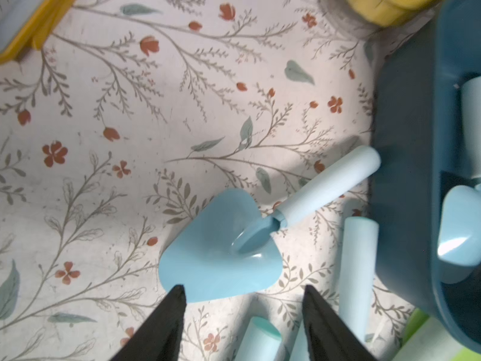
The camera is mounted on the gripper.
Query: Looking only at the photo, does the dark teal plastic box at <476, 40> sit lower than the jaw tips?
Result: No.
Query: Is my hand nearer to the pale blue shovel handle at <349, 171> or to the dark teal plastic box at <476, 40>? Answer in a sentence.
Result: The closer one is the pale blue shovel handle.
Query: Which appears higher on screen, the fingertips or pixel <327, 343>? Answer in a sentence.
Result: In the 2D image, the fingertips appear higher than pixel <327, 343>.
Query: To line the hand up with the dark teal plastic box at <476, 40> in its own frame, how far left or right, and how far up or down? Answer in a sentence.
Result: You'd move 21.5 cm right and 11.2 cm up.
